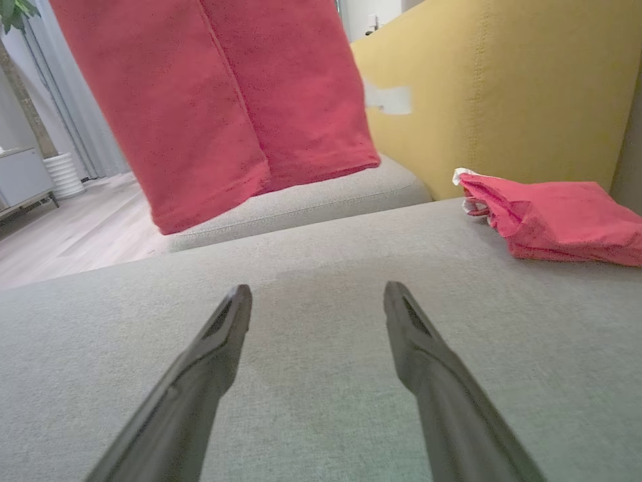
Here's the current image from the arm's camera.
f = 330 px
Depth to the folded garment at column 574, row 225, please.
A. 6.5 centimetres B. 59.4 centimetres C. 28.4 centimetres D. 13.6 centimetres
C.
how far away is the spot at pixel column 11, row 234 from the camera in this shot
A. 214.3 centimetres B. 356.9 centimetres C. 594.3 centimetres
A.
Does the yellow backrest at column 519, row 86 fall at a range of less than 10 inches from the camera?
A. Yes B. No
B.
